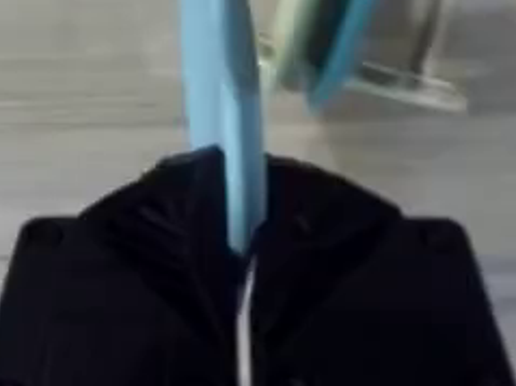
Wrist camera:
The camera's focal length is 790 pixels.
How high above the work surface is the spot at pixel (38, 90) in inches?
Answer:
Its height is 0.0in.
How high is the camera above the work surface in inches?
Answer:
It's 17.5in up.
